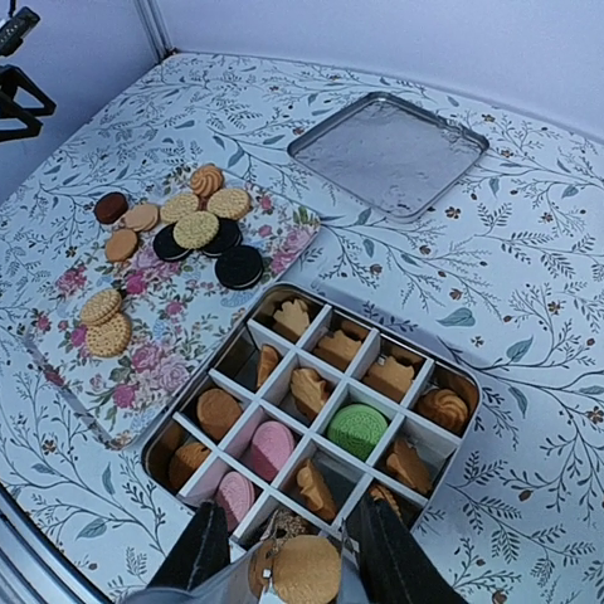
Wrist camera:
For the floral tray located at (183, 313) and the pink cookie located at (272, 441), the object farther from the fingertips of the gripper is the floral tray.
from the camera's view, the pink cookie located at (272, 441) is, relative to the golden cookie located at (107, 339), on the right.
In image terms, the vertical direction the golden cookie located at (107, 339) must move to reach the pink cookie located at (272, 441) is down.
